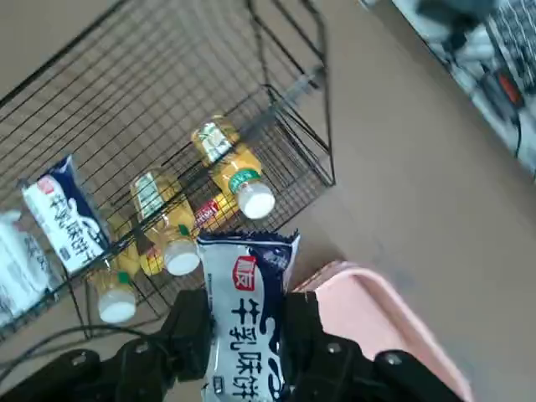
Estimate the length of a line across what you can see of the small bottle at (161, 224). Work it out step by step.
Real size ≈ 6.4 cm
Opposite edges: (145, 233), (191, 211)
Apparent size = √((191 − 145)² + (233 − 211)²) = 51 px
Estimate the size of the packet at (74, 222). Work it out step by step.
Real size ≈ 7.9 cm
Opposite edges: (45, 174), (95, 256)
Apparent size = √((95 − 45)² + (256 − 174)²) = 96 px
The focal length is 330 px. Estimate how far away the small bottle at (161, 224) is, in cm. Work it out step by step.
Depth = focal length × real size ÷ apparent size = 330 × 6.4 ÷ 51 = 41.4 cm
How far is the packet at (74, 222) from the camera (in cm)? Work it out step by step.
Depth = focal length × real size ÷ apparent size = 330 × 7.9 ÷ 96 = 27.2 cm
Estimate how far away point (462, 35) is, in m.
0.59
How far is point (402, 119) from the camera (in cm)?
61.2
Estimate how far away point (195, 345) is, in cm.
10.7
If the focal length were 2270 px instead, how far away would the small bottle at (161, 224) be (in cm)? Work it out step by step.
Depth = focal length × real size ÷ apparent size = 2270 × 6.4 ÷ 51 = 284.9 cm
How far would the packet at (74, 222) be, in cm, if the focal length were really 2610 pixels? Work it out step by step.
Depth = focal length × real size ÷ apparent size = 2610 × 7.9 ÷ 96 = 214.8 cm
